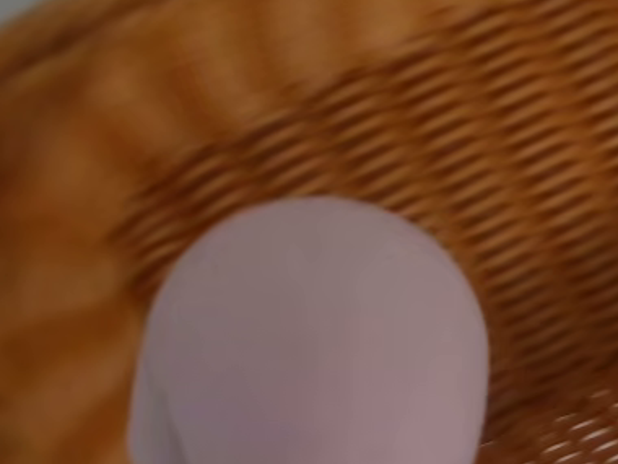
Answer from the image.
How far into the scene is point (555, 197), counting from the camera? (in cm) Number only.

31.4

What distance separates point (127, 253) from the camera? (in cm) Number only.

29.7

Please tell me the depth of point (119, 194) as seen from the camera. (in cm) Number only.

29.4

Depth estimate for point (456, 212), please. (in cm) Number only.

31.0

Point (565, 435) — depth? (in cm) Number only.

31.4

